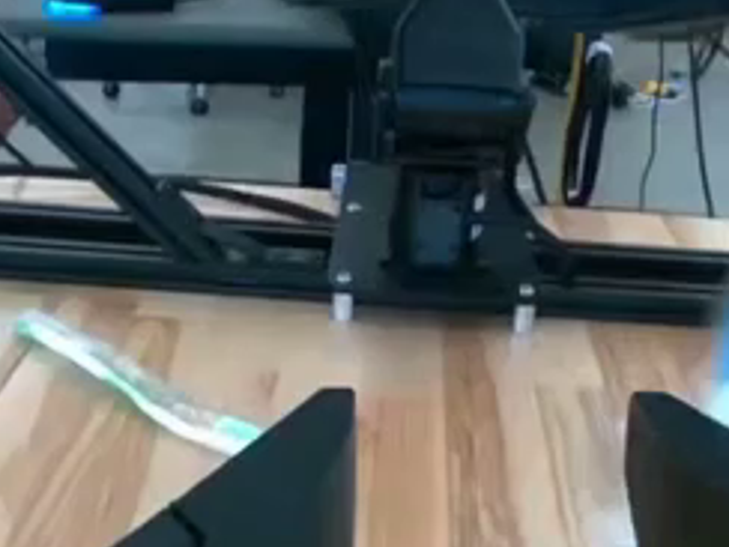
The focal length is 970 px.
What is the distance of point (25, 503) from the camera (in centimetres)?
41.5

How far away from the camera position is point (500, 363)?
53.8cm

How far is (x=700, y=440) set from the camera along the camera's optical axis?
8.9 cm

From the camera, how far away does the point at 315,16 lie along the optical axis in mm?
983

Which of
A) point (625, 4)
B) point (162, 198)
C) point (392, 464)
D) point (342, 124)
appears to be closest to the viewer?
point (625, 4)

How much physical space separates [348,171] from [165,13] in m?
0.377

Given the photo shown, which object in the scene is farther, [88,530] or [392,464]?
[392,464]

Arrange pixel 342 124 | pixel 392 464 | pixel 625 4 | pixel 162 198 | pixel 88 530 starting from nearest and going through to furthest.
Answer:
1. pixel 625 4
2. pixel 88 530
3. pixel 392 464
4. pixel 162 198
5. pixel 342 124

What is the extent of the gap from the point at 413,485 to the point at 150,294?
227 mm

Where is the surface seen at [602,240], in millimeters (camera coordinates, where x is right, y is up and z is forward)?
(168, 23, 676)

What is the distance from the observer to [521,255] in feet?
1.940

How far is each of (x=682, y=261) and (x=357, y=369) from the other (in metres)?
0.243

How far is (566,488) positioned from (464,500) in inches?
1.93

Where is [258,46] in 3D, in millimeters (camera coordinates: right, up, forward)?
(-101, 219, 935)

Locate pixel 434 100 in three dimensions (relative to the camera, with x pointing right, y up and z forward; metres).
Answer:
(0.038, 0.093, 0.519)

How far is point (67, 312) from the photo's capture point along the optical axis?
1.836 ft

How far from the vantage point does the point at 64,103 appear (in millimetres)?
551

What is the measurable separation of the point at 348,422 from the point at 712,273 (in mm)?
577

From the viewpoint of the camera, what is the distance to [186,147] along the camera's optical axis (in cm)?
315.5

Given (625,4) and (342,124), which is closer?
(625,4)

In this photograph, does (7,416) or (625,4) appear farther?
(7,416)

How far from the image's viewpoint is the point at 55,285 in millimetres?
587

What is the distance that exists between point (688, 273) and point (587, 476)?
22.4 cm
